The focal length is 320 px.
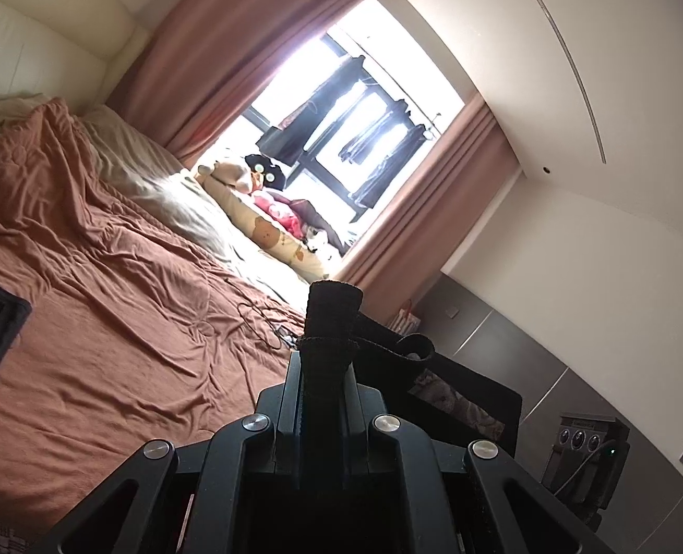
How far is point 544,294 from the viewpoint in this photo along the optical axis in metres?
1.801

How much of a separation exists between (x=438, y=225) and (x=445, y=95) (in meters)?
1.068

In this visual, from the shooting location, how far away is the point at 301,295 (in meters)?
1.717

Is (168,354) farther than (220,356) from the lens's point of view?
No

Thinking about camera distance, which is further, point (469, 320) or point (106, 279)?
point (469, 320)

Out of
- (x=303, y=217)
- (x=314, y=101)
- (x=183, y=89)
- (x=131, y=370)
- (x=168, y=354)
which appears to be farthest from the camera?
(x=303, y=217)

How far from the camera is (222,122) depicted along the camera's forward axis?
148.9cm

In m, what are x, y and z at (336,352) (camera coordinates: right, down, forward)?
(-0.001, 0.024, 0.099)

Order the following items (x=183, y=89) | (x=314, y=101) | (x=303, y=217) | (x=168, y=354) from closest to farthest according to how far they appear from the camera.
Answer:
(x=168, y=354)
(x=183, y=89)
(x=314, y=101)
(x=303, y=217)

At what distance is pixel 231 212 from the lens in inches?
70.89

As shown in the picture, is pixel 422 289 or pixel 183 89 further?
pixel 422 289

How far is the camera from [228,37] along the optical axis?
1289 millimetres

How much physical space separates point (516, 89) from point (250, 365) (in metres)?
2.045

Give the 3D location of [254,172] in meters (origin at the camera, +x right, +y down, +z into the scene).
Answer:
(-0.655, -0.797, 2.285)

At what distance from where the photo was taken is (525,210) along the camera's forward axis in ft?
7.250

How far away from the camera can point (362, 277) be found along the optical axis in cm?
219.6

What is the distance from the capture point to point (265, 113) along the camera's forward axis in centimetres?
196.9

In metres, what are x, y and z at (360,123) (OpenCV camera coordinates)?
(0.171, -1.231, 2.360)

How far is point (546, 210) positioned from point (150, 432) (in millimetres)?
2635

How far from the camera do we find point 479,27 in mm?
1239

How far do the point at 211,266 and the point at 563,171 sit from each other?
2331 millimetres

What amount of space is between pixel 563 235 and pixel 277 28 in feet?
7.422

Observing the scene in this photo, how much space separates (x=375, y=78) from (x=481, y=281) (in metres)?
1.786
